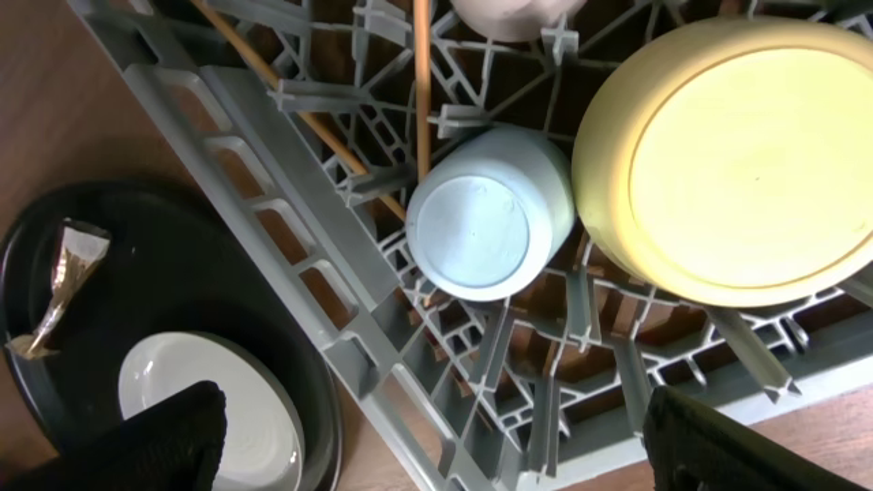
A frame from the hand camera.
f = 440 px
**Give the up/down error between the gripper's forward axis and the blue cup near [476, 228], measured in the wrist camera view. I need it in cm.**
0.6 up

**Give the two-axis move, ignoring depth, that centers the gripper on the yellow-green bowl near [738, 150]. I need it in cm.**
10.5 right, 3.8 up

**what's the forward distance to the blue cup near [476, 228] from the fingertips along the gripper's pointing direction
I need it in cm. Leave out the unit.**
8.6

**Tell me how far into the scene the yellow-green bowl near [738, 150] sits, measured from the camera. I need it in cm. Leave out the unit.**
15.1

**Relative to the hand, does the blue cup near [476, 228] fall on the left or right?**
right

